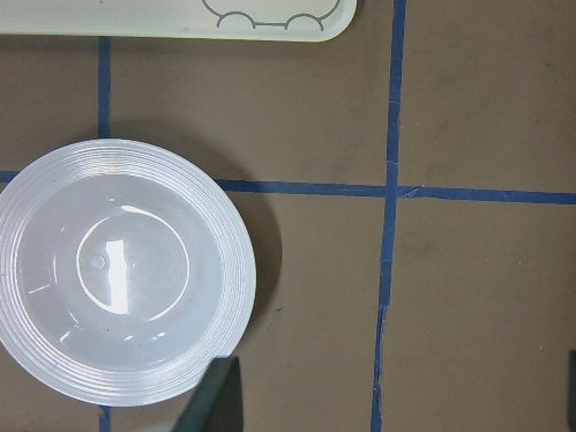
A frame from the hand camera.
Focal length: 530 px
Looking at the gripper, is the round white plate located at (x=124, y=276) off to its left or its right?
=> left
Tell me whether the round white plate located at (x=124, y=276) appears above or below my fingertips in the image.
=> above
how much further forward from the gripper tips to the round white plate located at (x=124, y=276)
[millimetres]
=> about 300 millimetres
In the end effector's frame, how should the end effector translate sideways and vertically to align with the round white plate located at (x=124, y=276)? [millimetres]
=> left: 219 millimetres and down: 60 millimetres
